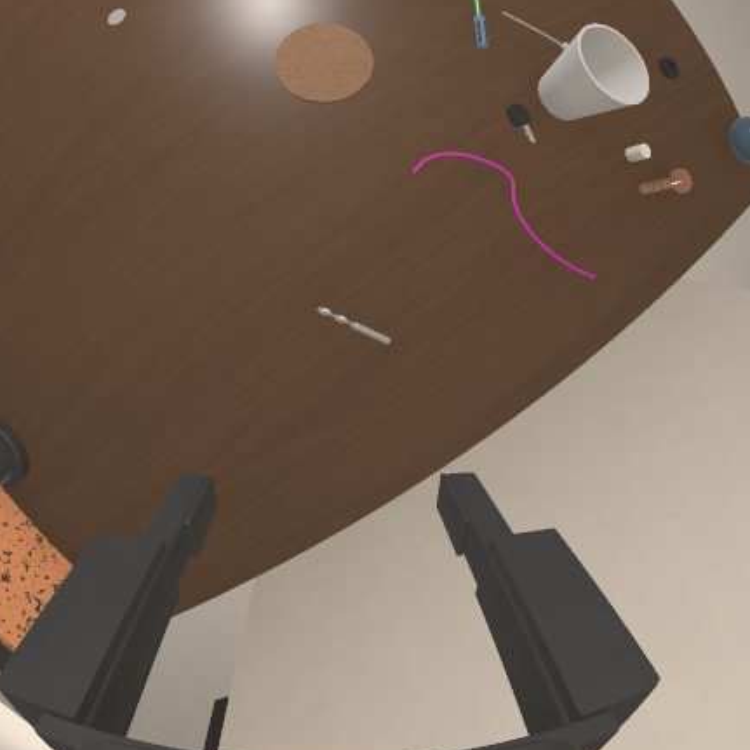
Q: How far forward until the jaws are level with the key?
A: Around 23.4 cm forward.
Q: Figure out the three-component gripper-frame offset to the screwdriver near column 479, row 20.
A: Move 15.2 cm to the right, 35.4 cm up and 22.5 cm forward.
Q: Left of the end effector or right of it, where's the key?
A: Pretty sure it's right.
